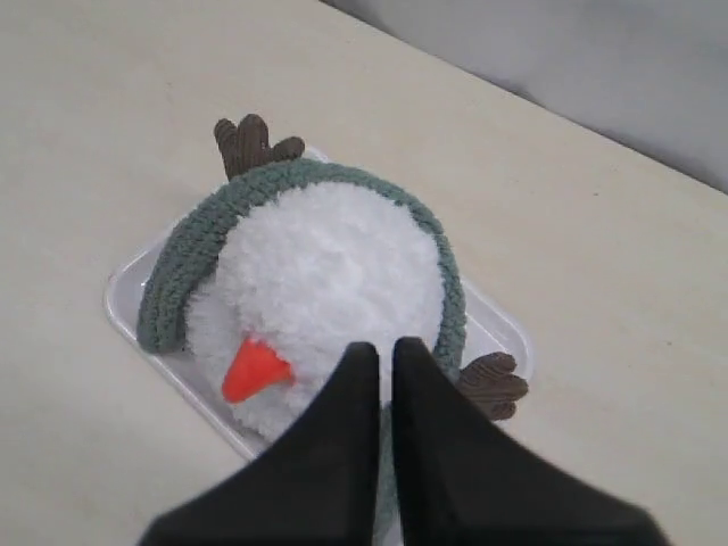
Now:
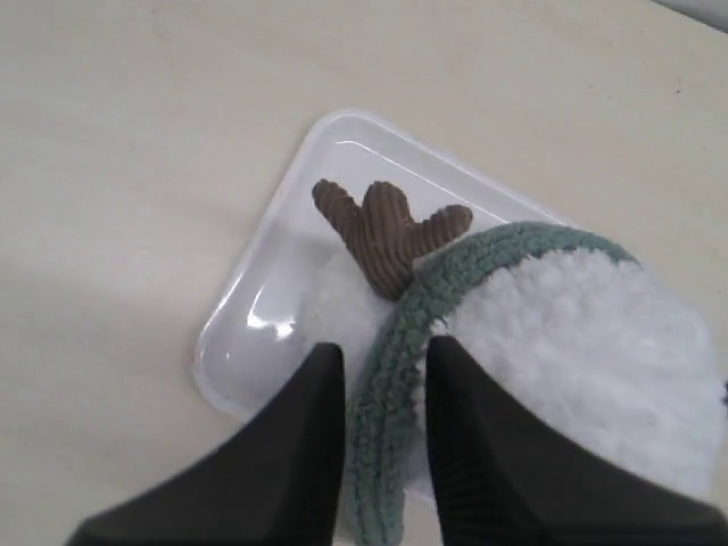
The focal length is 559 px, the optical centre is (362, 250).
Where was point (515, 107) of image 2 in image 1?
[447, 183]
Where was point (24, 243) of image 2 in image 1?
[21, 226]
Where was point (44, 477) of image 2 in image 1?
out of view
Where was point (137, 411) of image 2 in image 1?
[71, 372]
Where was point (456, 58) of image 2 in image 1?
[402, 140]
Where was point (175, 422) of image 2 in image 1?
[100, 388]
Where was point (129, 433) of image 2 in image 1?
[59, 390]
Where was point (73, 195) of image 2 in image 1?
[69, 197]
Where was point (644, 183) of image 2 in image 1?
[557, 259]
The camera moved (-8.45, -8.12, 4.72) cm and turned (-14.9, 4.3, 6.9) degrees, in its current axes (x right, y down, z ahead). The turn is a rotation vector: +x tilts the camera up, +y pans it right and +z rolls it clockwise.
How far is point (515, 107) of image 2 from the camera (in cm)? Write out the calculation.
In image 1: (447, 183)
Lens distortion: small
Without the rotation = (447, 183) rotated by (14.9, -4.3, -6.9) degrees = (390, 21)
Disparity in x = 390 − 515 = -125 px
Pixels from centre = 390 − 362 = 28 px
Depth = (focal length × move right − pixels from centre × move ahead) / disparity = (559 × (-8.45) − 28 × 4.72) / (-125) = (-4723.55 − 132.16) / (-125) = -4855.71 / (-125) = 38.8 cm
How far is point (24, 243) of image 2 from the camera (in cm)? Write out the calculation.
In image 1: (21, 226)
Lens distortion: small
Without the rotation = (21, 226) rotated by (14.9, -4.3, -6.9) degrees = (-64, 119)
Disparity in y = 119 − 243 = -124 px
Pixels from centre = 119 − 250 = -131 px
Depth = (focal length × move down − pixels from centre × move ahead) / disparity = (559 × (-8.12) − (-131) × 4.72) / (-124) = (-4539.08 − (-618.32)) / (-124) = -3920.76 / (-124) = 31.6 cm
